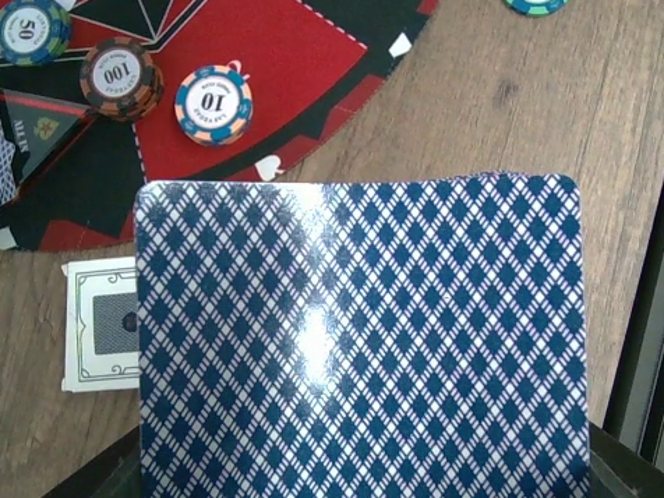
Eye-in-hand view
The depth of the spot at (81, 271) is 280 millimetres.
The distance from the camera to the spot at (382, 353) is 72 millimetres.
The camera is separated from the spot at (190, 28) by 303 millimetres.
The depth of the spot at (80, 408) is 293 millimetres.
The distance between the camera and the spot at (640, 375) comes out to 256 millimetres.
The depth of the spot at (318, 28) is 293 millimetres.
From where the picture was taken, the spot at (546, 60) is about 277 millimetres away.
